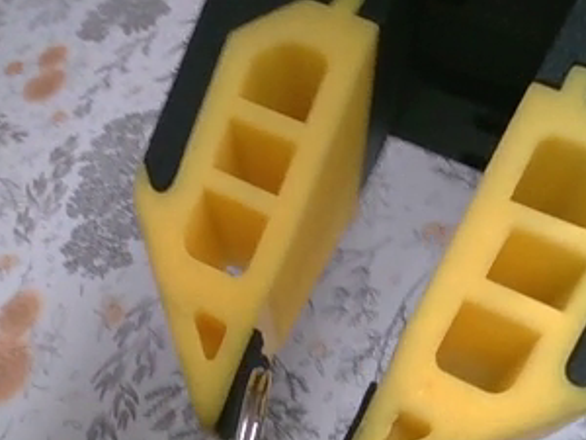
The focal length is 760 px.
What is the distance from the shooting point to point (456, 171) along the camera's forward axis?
457 mm

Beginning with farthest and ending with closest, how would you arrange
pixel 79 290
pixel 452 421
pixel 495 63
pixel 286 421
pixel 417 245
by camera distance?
pixel 79 290
pixel 417 245
pixel 286 421
pixel 495 63
pixel 452 421

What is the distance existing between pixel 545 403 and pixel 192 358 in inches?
1.89

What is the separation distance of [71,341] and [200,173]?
1.173 ft

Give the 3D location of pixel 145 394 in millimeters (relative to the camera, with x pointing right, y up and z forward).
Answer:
(-80, -94, 404)

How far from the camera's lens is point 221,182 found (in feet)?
0.36

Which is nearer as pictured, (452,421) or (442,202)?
(452,421)

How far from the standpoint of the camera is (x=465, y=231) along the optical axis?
0.10 m

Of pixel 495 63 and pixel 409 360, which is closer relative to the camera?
pixel 409 360

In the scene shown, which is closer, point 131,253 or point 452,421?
point 452,421

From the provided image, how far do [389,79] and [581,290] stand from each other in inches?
1.99

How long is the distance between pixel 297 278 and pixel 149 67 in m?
0.51

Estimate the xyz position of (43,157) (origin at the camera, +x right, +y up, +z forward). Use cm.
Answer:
(-19.0, 4.8, 56.6)

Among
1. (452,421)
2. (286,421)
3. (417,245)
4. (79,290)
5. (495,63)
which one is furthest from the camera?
(79,290)

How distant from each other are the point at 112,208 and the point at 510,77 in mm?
404

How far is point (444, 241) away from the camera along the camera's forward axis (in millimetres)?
425

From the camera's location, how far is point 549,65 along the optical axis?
0.11m

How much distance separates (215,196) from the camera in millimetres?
112

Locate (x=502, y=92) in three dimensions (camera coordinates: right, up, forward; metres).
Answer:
(0.038, 0.023, 0.144)

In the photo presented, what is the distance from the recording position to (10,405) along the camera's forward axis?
16.50 inches

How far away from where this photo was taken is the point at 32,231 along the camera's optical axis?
0.51 metres

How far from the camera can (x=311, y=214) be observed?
0.12 m

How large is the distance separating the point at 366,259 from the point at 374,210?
0.04 meters
